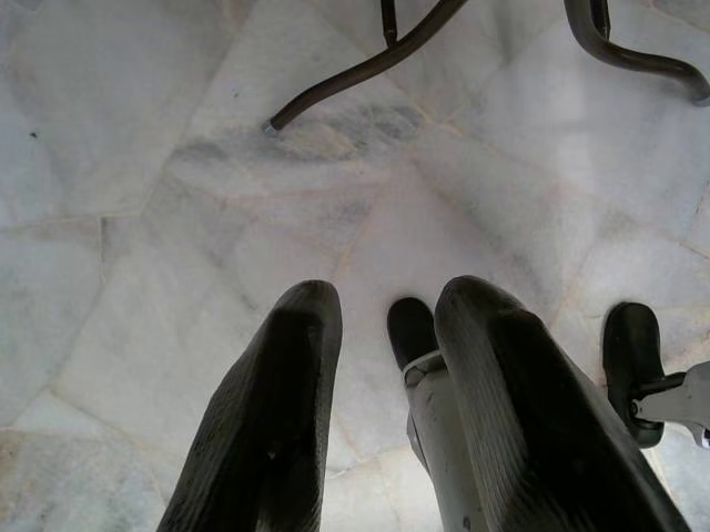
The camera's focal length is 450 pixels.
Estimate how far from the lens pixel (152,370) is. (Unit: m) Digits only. 0.680
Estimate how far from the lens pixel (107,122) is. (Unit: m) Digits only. 0.714
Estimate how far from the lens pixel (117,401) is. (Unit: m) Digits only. 0.681
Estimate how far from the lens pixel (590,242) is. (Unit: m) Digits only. 0.651
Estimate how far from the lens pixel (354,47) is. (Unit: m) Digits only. 0.686
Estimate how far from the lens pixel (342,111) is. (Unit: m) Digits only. 0.683
